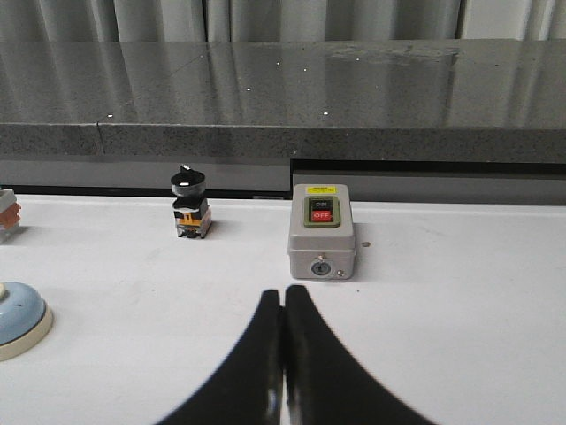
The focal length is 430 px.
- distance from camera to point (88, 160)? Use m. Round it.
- 0.54 m
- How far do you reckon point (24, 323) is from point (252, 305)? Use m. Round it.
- 0.17 m
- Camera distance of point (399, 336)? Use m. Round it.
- 0.34 m
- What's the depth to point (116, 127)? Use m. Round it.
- 0.50 m
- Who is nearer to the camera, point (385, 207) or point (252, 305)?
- Point (252, 305)
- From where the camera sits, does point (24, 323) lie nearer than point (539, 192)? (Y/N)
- Y
